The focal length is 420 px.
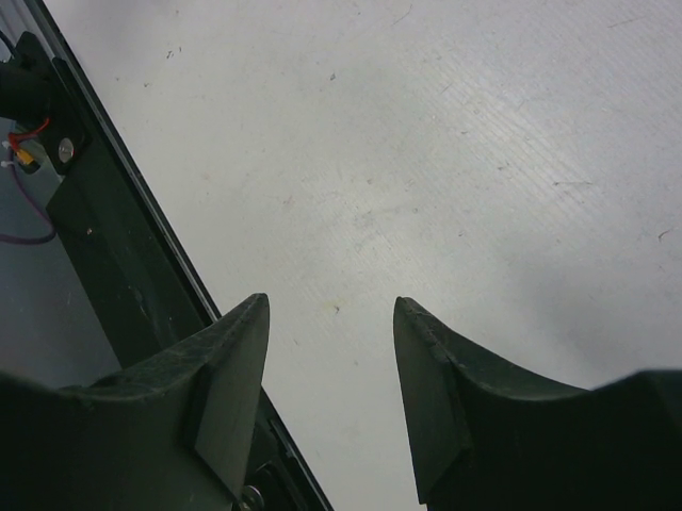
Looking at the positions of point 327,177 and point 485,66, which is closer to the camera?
point 485,66

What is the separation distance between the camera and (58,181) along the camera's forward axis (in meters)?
0.52

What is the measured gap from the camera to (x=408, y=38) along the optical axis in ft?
1.03

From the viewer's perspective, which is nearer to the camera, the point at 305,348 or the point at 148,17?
the point at 305,348

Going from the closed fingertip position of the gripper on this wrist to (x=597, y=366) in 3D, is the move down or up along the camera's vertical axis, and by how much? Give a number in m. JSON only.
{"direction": "down", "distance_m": 0.052}

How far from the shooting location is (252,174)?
38.3 centimetres

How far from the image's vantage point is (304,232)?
358 mm

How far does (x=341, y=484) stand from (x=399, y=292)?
16.9 cm

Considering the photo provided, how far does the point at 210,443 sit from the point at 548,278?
0.25 m

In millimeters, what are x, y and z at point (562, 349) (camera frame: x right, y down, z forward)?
(144, 62, 269)

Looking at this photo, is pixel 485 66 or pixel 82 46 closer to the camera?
pixel 485 66

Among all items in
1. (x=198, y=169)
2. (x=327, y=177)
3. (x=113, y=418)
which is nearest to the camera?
(x=113, y=418)

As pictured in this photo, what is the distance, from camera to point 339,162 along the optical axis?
0.34m

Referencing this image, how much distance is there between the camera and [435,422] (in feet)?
0.29

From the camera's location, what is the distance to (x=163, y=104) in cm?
43.5

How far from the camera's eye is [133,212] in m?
0.46

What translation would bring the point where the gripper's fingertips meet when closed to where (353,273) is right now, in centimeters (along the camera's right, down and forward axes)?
(1.4, -0.4, 18.8)

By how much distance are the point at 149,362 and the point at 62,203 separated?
1.743 feet

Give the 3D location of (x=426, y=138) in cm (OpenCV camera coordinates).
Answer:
(6.5, -8.5, 30.8)

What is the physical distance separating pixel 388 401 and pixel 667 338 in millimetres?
186

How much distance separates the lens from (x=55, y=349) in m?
0.53

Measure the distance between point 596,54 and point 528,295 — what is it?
0.516 feet

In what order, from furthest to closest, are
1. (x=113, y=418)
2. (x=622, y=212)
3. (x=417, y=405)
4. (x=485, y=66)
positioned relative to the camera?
(x=485, y=66), (x=622, y=212), (x=417, y=405), (x=113, y=418)

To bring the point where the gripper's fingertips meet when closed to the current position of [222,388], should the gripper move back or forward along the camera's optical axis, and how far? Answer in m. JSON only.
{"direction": "back", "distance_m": 0.060}

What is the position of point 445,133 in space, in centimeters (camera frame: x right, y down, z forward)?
(7.7, -8.7, 30.2)

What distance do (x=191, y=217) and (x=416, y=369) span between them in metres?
0.36

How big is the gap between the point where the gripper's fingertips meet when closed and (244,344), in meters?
0.04
